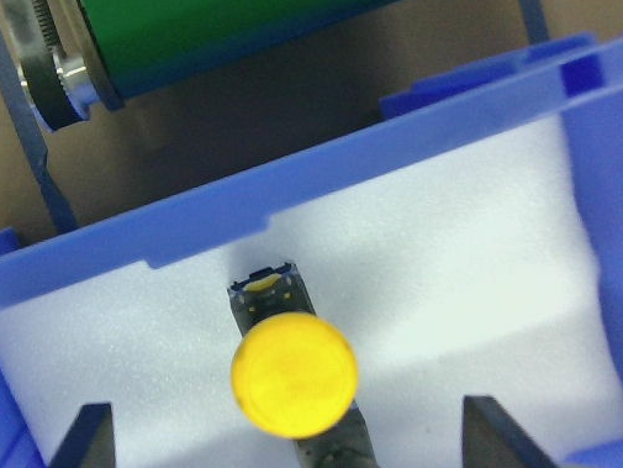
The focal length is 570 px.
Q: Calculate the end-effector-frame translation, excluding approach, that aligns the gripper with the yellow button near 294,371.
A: Right by 0.1 in; up by 0.4 in
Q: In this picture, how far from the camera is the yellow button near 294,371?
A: About 6.6 in
